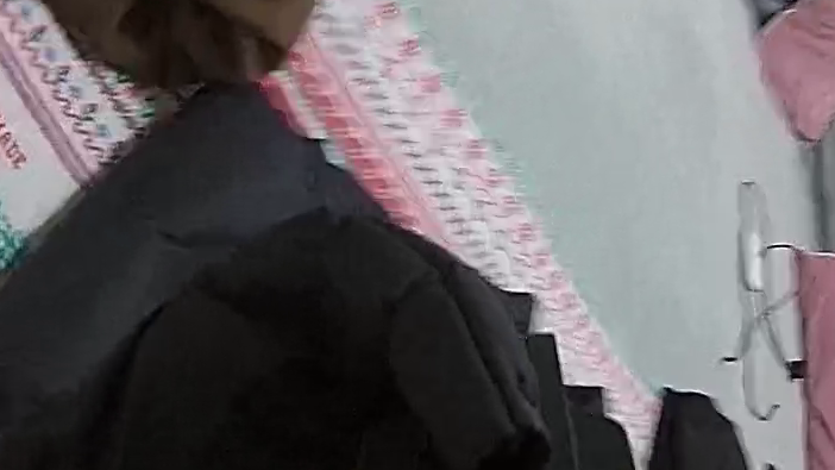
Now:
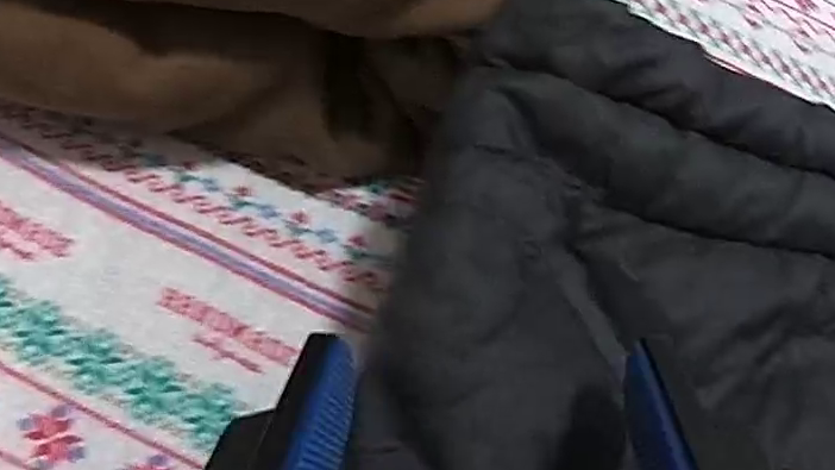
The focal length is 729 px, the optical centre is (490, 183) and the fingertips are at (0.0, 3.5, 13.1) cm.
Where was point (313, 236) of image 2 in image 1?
[68, 87]
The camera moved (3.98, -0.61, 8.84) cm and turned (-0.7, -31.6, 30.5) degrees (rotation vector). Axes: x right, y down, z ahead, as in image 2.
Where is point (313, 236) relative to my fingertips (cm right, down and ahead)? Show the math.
Match in image 1: (68, 87)
Lens distortion: too large to triangulate
Estimated depth ~ 19.7 cm
Right of the camera = (x - centre x) * depth / focal length = (313 - 490) * 19.7 / 729 = -4.8 cm
Down from the camera = (y - centre y) * depth / focal length = (236 - 183) * 19.7 / 729 = 1.4 cm
Offset = (right, down, depth) - fingertips = (-4.8, 1.4, 19.7) - (0.0, 3.5, 13.1) = (-4.8, -2.1, 6.6) cm
Between the fingers? no
